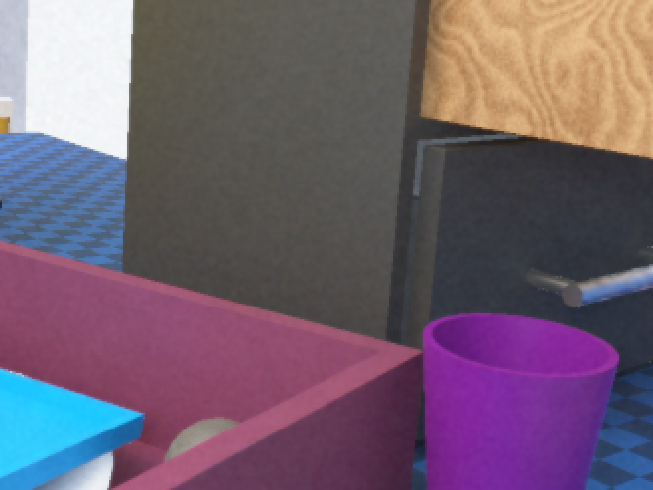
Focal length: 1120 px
### i need the depth for the cup at <509, 453>
Reply in plain English.
The cup at <509, 453> has a depth from the camera of 38.1 centimetres.

### How much larger is the depth of the spot at <566, 290> than that of the spot at <469, 443>? Reply in plain English.
Taking the spot at <469, 443> as the reference, the spot at <566, 290> is farther away by 13.7 centimetres.

### Can you measure the cup at <509, 453> to the spot at <499, 441>? Reply in plain English.
Taking depth into account, the cup at <509, 453> and the spot at <499, 441> are 0.5 centimetres apart.

### Okay, the spot at <429, 423> versus the spot at <598, 177>: which one's closer to the camera? Reply in plain English.
Of the spot at <429, 423> and the spot at <598, 177>, the lower depth value goes to the spot at <429, 423>.

